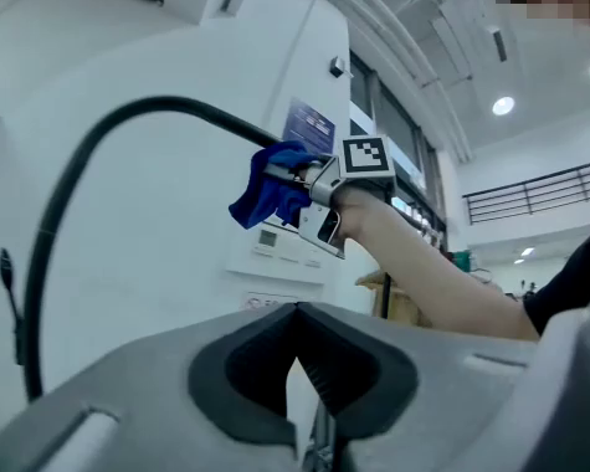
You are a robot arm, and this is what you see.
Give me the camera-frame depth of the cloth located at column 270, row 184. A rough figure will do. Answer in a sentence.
I'd estimate 287 millimeters.
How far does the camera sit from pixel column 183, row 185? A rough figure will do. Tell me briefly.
535 millimeters or so.
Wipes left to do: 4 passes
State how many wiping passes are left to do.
4 passes
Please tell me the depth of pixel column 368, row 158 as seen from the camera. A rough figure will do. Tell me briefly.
Estimated at 211 millimeters.
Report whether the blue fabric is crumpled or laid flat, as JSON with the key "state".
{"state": "crumpled"}
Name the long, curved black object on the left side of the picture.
A black hose or cable
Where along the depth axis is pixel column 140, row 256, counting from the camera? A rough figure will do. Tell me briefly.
Around 467 millimeters.
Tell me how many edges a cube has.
A cube has 12 edges.
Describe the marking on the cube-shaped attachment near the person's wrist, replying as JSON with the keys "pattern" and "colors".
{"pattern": "square fiducial marker", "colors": ["black", "white"]}
